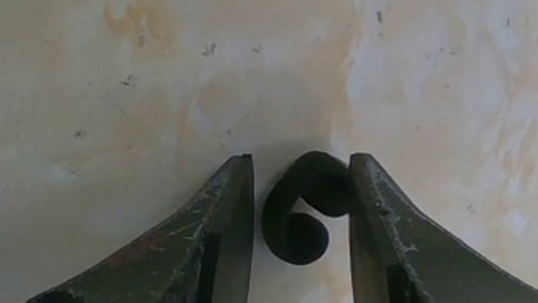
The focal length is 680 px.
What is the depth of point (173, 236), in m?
0.097
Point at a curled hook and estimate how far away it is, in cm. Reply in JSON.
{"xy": [314, 181], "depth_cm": 15.9}
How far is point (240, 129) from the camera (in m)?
0.151
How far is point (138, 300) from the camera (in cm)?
7.3
